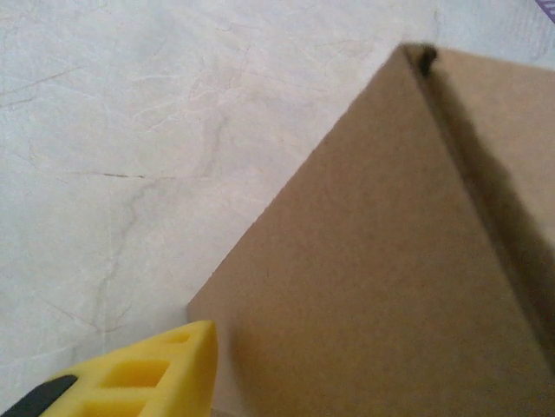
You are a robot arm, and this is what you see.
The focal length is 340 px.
What is the depth value of the point at (220, 23) in centimetres? Round it. Reply in plain English.
Answer:
About 22 centimeters from the camera.
Say the depth of the point at (49, 90). [centimetres] Round it. Reply in plain English.
Answer:
Maybe 16 centimeters.
Is the point at (348, 54) farther from the camera than the point at (35, 384), or is it the other way around? Reply in plain English.
Answer:
The point at (348, 54), I'd say.
